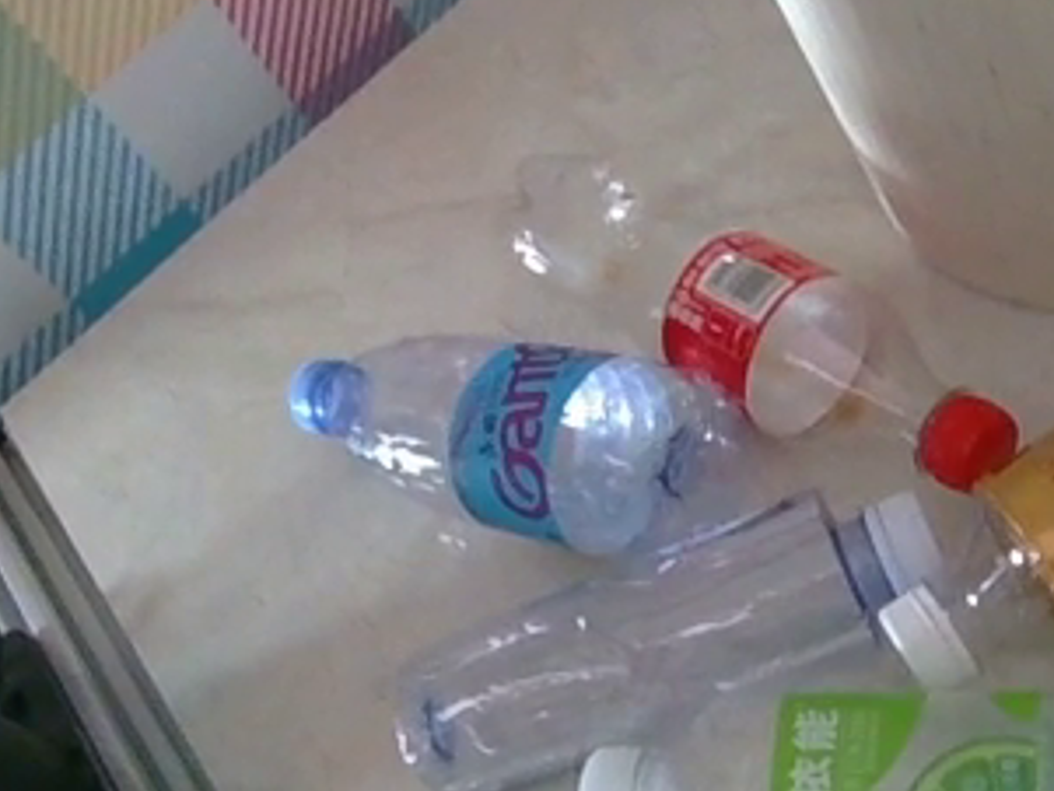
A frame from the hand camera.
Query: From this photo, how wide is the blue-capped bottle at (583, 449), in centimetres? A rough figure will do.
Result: 7 centimetres.
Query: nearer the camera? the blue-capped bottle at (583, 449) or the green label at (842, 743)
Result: The green label.
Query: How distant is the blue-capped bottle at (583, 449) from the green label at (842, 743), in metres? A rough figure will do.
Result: 0.14 metres.
